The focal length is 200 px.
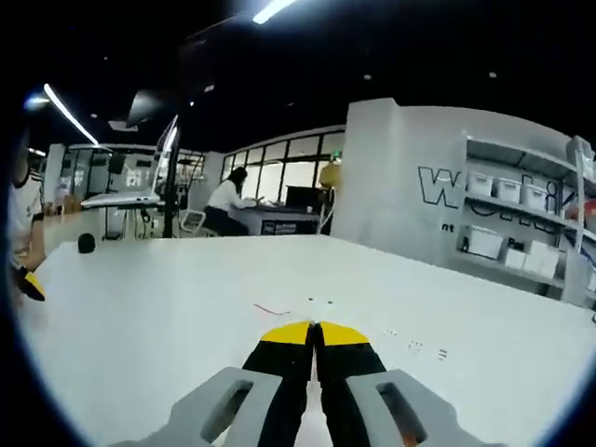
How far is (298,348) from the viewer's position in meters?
0.081

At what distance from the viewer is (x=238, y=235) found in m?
2.222

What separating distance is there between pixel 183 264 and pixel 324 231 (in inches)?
100.38

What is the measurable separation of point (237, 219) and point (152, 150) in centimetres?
446.3

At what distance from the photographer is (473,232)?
154.2cm

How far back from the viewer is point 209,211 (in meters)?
1.968

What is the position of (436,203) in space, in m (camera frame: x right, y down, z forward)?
(1.608, -0.362, 2.122)

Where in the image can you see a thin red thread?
(270,309)

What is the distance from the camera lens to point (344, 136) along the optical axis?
3.321 m

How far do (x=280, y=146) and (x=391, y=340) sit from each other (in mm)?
4747

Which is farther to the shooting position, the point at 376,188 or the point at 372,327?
the point at 376,188

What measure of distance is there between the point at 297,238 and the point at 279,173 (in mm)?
3836

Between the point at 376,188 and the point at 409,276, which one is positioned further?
the point at 376,188

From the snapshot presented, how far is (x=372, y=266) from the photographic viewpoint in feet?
1.941

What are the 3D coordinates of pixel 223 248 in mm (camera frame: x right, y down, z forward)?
(-258, 48, 550)

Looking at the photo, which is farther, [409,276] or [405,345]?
[409,276]

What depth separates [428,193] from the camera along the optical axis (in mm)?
2176

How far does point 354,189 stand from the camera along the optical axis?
261.0 centimetres
